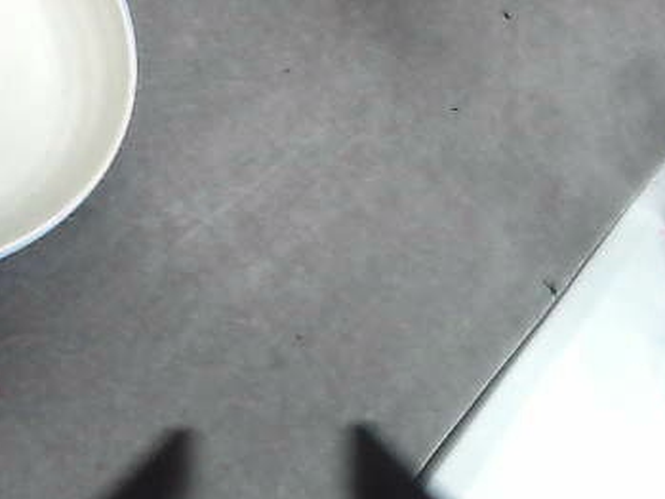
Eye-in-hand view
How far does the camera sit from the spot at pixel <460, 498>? That's 390 mm.
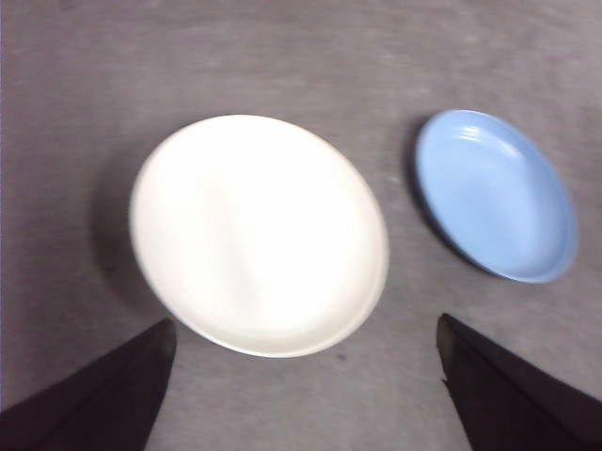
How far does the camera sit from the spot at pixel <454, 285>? That's 412 mm.
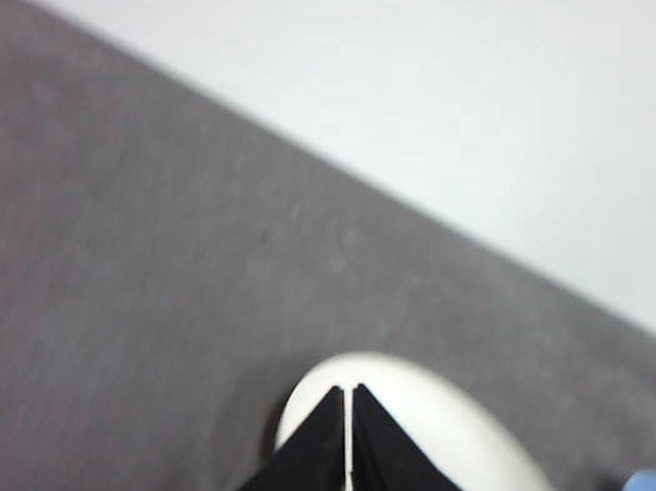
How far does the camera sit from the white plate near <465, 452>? That's 378 mm.
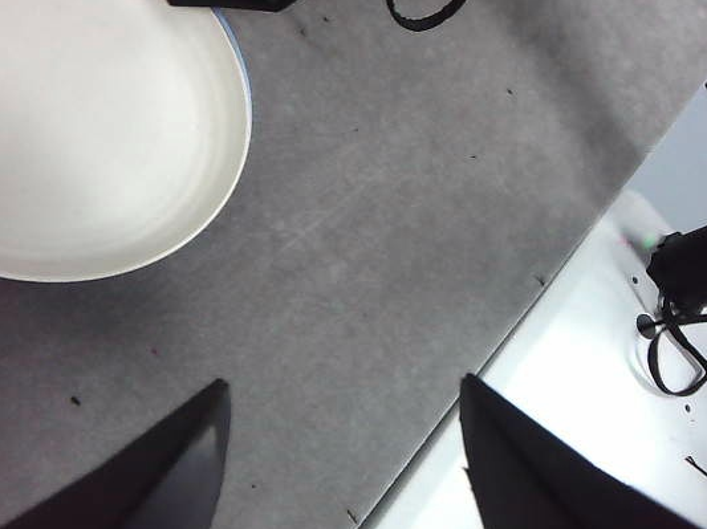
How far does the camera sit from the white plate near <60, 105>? That's 307 mm.
